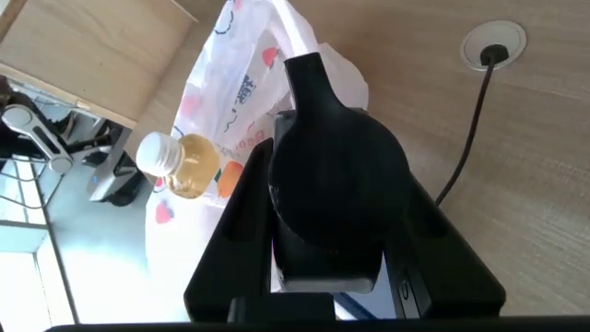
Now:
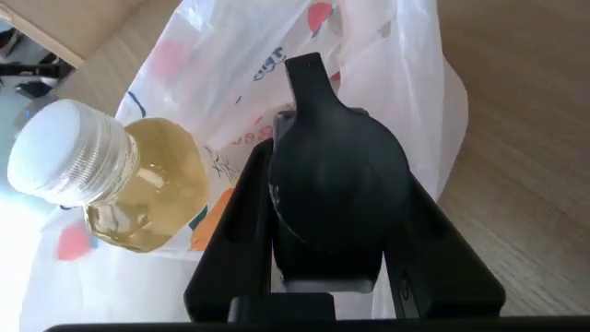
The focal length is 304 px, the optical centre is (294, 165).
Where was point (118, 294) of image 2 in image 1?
[191, 242]
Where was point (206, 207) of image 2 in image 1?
[220, 170]
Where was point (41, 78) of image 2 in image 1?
[99, 148]
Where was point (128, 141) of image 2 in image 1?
[180, 146]
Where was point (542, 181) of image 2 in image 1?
[408, 116]
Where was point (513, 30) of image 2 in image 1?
[388, 30]
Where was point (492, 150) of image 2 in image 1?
[382, 107]
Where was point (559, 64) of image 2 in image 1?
[413, 45]
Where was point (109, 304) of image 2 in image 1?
[187, 248]
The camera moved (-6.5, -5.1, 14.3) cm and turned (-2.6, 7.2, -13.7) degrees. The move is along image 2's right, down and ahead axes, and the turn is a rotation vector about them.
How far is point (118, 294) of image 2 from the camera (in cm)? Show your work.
Same point in image 1: (191, 242)
Lens distortion: small
Corrected for the turn = (191, 242) rotated by (2.6, -7.2, 13.7) degrees = (133, 199)
Disparity in y = 199 − 294 = -95 px
Pixels from centre = 199 − 165 = 34 px
Depth = (focal length × move down − pixels from centre × move ahead) ÷ disparity = (304 × (-5.1) − 34 × 14.3) ÷ (-95) = (-1550.4 − 486.2) ÷ (-95) = -2036.6 ÷ (-95) = 21.4 cm
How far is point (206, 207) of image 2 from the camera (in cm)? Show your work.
Same point in image 1: (220, 170)
Lens distortion: small
Corrected for the turn = (220, 170) rotated by (2.6, -7.2, 13.7) degrees = (181, 133)
Disparity in y = 133 − 207 = -74 px
Pixels from centre = 133 − 165 = -32 px
Depth = (focal length × move down − pixels from centre × move ahead) ÷ disparity = (304 × (-5.1) − (-32) × 14.3) ÷ (-74) = (-1550.4 − (-457.6)) ÷ (-74) = -1092.8 ÷ (-74) = 14.8 cm
